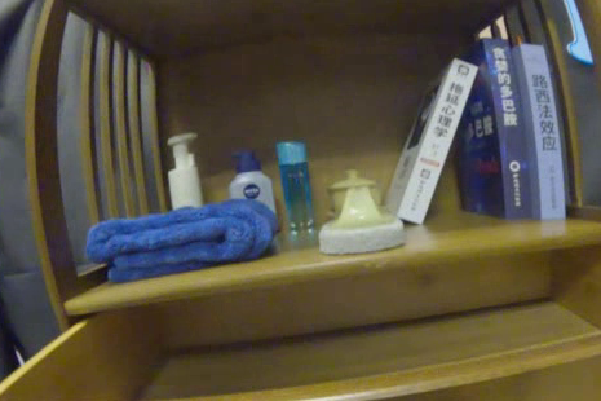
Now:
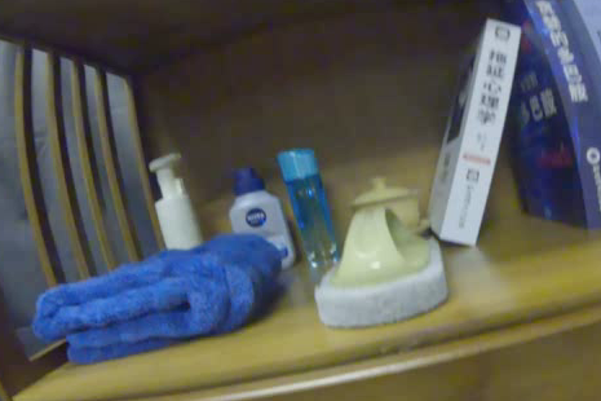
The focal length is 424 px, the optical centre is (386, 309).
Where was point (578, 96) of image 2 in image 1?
[509, 122]
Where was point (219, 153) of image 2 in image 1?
[222, 137]
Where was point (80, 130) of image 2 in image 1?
[122, 102]
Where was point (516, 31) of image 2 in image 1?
[474, 69]
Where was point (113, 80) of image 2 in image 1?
[143, 64]
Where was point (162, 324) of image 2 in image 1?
[202, 250]
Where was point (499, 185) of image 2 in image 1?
[444, 182]
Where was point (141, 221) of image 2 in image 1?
[152, 185]
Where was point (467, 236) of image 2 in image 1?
[416, 216]
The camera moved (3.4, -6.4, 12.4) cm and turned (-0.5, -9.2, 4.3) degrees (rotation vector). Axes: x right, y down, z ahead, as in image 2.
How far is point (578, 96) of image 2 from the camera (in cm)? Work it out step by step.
In image 1: (509, 122)
Lens distortion: too large to triangulate
Depth ≈ 28.8 cm
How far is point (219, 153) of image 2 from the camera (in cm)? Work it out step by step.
In image 1: (222, 137)
Lens distortion: too large to triangulate
Depth ≈ 48.6 cm
